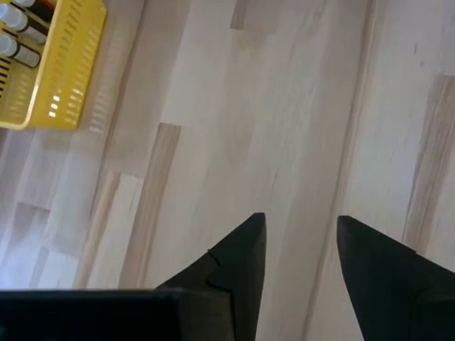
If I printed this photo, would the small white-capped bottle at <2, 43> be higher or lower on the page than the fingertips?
higher

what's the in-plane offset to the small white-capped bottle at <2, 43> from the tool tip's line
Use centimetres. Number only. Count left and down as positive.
[25.4, -7.2]

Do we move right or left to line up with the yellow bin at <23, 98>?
left

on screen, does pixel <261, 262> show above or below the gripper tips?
below

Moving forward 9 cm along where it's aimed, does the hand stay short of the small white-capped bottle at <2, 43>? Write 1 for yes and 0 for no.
1

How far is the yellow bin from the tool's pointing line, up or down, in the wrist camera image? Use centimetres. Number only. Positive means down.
-2.3

